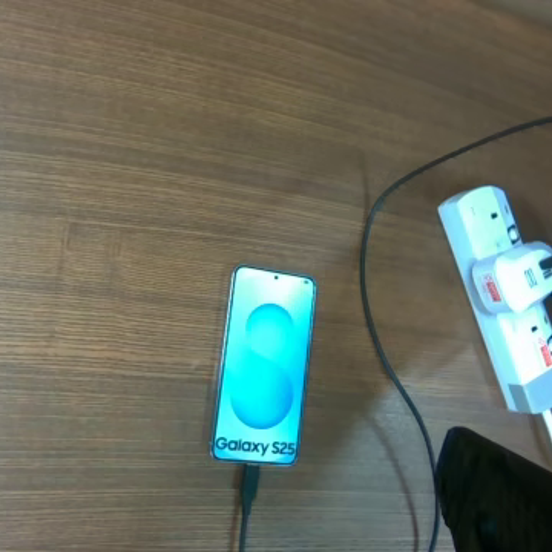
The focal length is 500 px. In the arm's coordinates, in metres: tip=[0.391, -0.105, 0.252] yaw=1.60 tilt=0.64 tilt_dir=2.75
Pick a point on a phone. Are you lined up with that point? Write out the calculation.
Phone: pixel (272, 296)
Spot straight below the gripper: (90, 366)
Error right in the picture ≈ 0.136 m
Error up in the picture ≈ 0.054 m
Picture right, in the arm's axes = (cos(yaw), sin(yaw)) = (cos(1.60), sin(1.60)) = (-0.029, 1.000)
Picture up, in the arm's axes = (-sin(yaw), cos(yaw)) = (-1.000, -0.029)
Move = error right · picture right + error up · picture up = 0.136 · (-0.029, 1.000) + 0.054 · (-1.000, -0.029) = (-0.058, 0.134) m
New position = tip + move = (0.391, -0.105) + (-0.058, 0.134) = (0.333, 0.029) m
Distance to move = √((-0.058)² + 0.134²) = 0.146 m
Lined up (within 0.02 m)? 0.146 ≥ 0.02, so no
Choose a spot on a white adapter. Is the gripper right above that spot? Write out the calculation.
White adapter: pixel (506, 290)
Spot straight below the gripper: (90, 366)
Error right in the picture ≈ 0.324 m
Error up in the picture ≈ 0.063 m
Picture right, in the arm's axes = (cos(yaw), sin(yaw)) = (cos(1.60), sin(1.60)) = (-0.029, 1.000)
Picture up, in the arm's axes = (-sin(yaw), cos(yaw)) = (-1.000, -0.029)
Move = error right · picture right + error up · picture up = 0.324 · (-0.029, 1.000) + 0.063 · (-1.000, -0.029) = (-0.072, 0.322) m
New position = tip + move = (0.391, -0.105) + (-0.072, 0.322) = (0.319, 0.217) m
Distance to move = √((-0.072)² + 0.322²) = 0.330 m
Lined up (within 0.02 m)? 0.330 ≥ 0.02, so no
